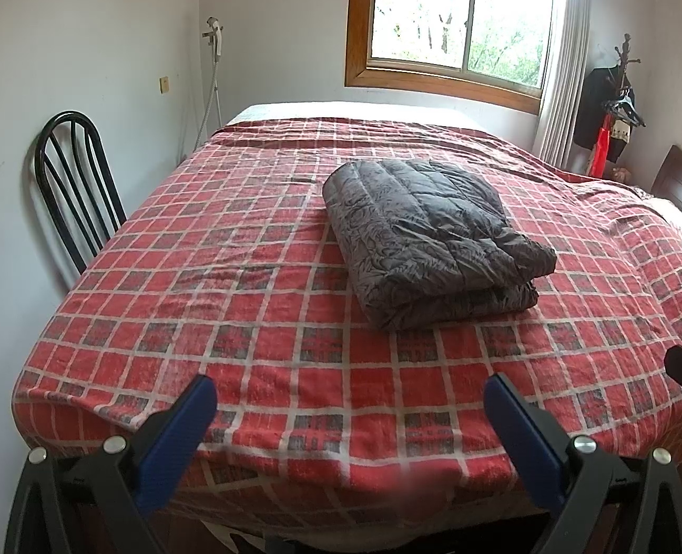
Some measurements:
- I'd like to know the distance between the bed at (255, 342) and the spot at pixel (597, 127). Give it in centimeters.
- 290.3 cm
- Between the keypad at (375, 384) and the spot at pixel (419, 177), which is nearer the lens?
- no keypad in this image
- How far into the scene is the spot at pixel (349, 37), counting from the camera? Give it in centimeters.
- 171.2 cm
